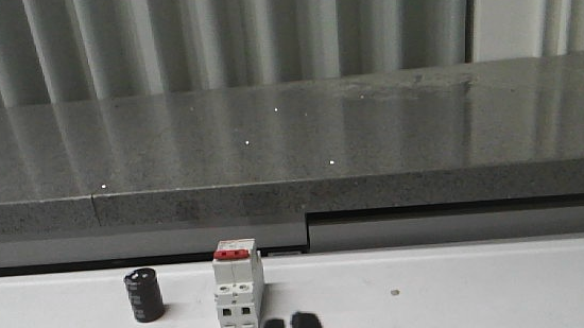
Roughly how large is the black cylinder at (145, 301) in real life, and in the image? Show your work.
Actual size ~ 5.2 cm
Opposite edges: (138, 269), (150, 320)
Apparent size = sqrt((150 - 138)**2 + (320 - 269)**2) = 52 px
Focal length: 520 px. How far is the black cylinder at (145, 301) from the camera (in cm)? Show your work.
Depth = focal length * actual size / apparent size = 520 * 5.2 / 52 = 52.0 cm
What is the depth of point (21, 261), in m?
0.634
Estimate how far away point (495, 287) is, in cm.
50.5
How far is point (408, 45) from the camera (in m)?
1.050
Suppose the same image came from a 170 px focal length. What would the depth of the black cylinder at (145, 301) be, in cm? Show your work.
Depth = focal length * actual size / apparent size = 170 * 5.2 / 52 = 17.0 cm
